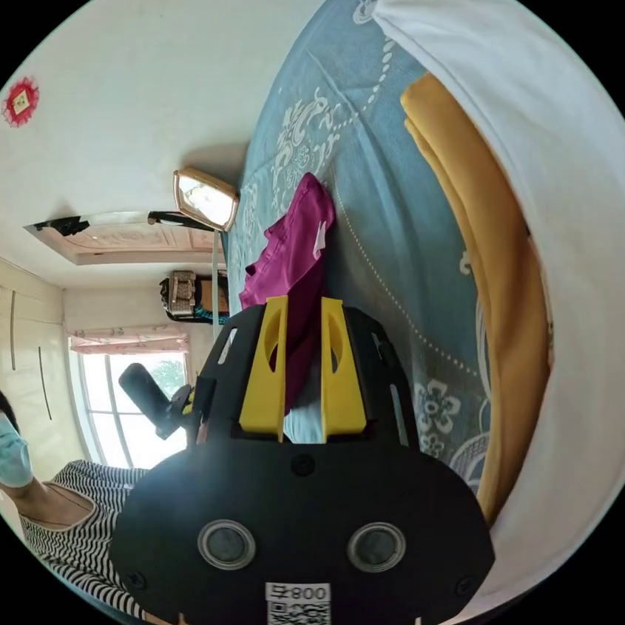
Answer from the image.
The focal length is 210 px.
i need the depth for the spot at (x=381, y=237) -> 226 mm
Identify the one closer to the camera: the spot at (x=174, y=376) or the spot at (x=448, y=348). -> the spot at (x=448, y=348)
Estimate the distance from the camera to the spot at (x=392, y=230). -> 210 mm
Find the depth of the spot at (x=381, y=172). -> 211 mm
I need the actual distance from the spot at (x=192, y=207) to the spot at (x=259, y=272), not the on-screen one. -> 1224 mm
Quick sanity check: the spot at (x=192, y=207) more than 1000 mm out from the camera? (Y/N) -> Y
